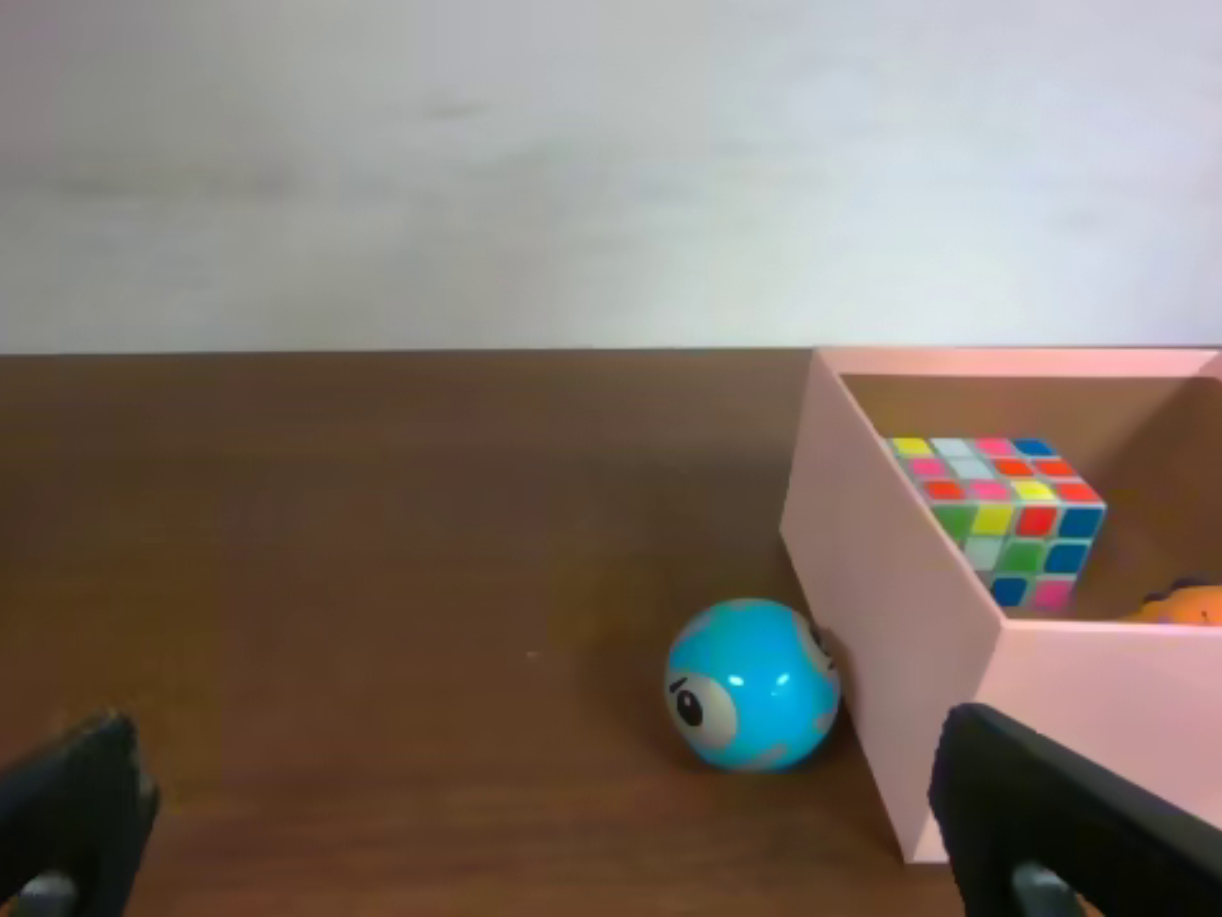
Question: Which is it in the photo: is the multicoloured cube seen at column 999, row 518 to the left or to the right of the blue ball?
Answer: Right

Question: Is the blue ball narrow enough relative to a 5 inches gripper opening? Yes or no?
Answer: Yes

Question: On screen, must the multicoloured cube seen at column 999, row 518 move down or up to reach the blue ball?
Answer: Down

